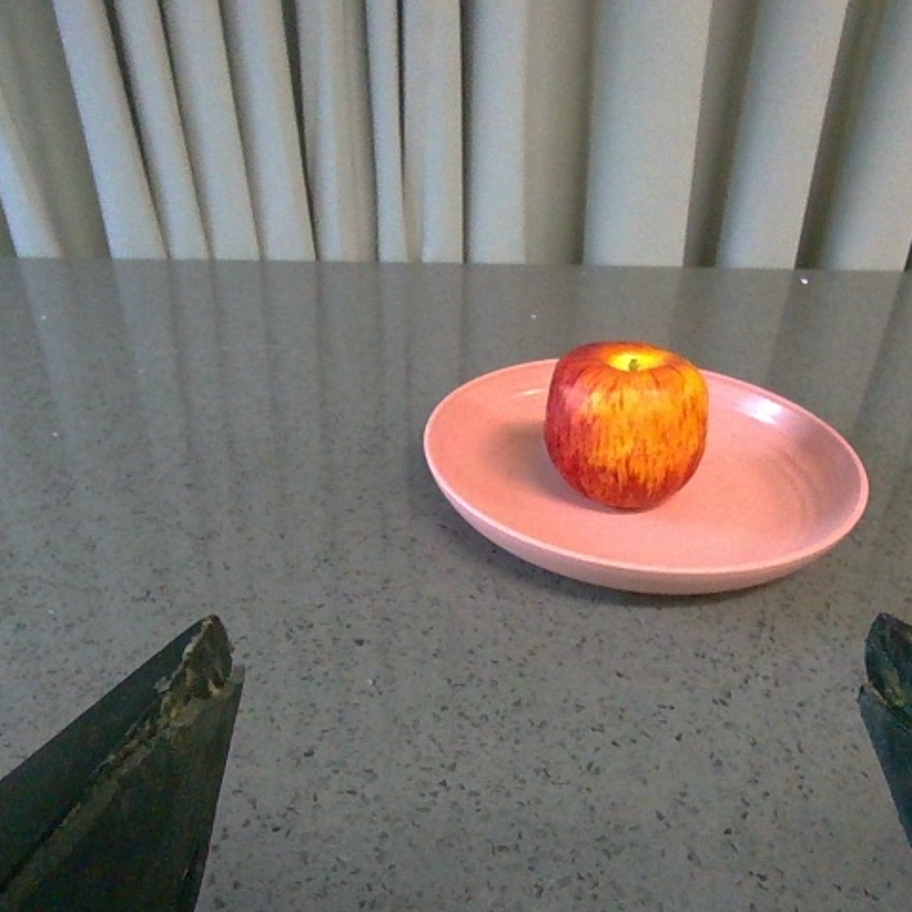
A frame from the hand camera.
**The apple width?
1. 3.2 centimeters
2. 6.7 centimeters
3. 14.0 centimeters**
2. 6.7 centimeters

**How far is the plate from where the picture was taken?
1. 32.9 centimeters
2. 123.8 centimeters
3. 63.8 centimeters**
1. 32.9 centimeters

